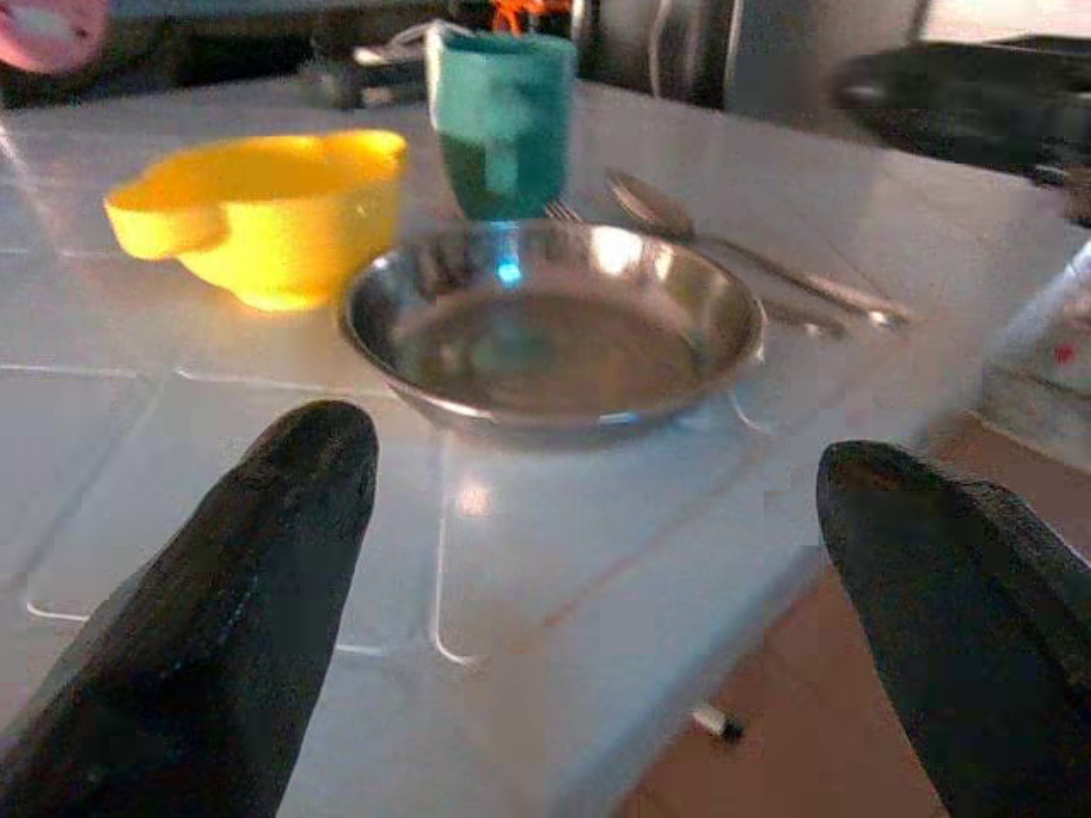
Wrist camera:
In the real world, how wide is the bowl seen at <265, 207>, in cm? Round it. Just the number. 11
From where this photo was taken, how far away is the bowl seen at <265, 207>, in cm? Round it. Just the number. 27
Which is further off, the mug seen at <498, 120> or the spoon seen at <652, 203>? spoon
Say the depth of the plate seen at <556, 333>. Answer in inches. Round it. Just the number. 12
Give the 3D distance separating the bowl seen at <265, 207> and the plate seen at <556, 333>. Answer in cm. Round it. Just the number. 13
